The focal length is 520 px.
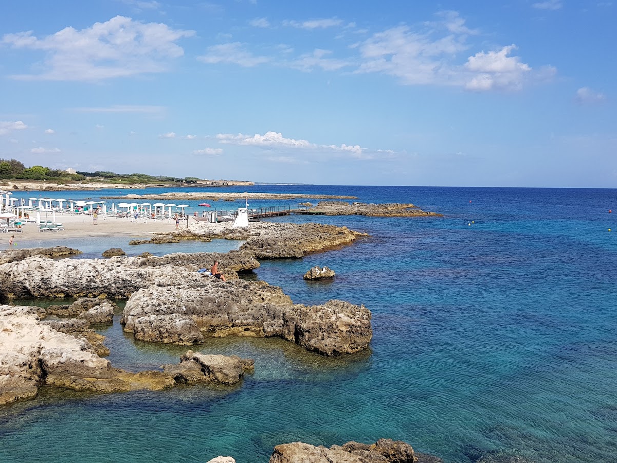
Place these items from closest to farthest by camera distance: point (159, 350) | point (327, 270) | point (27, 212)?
point (159, 350)
point (327, 270)
point (27, 212)

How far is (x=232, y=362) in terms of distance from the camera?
606 inches

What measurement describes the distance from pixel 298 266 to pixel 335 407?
22.5 m

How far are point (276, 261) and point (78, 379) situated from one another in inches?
955

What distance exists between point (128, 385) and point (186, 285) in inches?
304

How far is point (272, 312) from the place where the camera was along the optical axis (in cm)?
2015

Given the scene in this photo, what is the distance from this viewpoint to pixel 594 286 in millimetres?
31048

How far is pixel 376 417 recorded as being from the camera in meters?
13.4

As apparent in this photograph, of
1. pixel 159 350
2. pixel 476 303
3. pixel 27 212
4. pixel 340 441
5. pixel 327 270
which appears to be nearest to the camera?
pixel 340 441

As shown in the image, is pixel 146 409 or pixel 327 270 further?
pixel 327 270

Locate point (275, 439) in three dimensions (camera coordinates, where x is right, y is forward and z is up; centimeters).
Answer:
(-78, 1197, -482)

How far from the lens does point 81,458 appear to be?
426 inches

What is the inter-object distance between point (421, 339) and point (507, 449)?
8.02 metres

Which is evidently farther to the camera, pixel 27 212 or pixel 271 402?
pixel 27 212

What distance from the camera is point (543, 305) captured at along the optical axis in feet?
86.3

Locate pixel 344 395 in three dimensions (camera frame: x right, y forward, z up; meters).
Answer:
(1.01, 14.71, -4.65)

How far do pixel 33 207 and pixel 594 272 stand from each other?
61237mm

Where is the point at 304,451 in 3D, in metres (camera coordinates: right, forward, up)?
(-0.08, 9.94, -4.24)

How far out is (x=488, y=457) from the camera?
460 inches

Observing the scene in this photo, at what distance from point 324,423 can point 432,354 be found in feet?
22.3

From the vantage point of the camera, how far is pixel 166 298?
20425 millimetres

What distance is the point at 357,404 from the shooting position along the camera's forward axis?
1421 centimetres

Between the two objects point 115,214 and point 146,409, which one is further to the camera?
point 115,214
